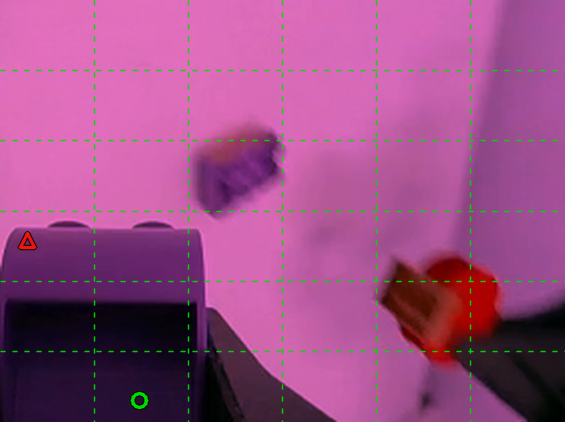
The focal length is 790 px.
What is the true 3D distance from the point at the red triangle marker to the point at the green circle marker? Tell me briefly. Roughly 0.029 meters.
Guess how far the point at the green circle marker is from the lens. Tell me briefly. 0.111 meters or so.
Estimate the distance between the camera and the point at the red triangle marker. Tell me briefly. Maybe 0.113 meters.
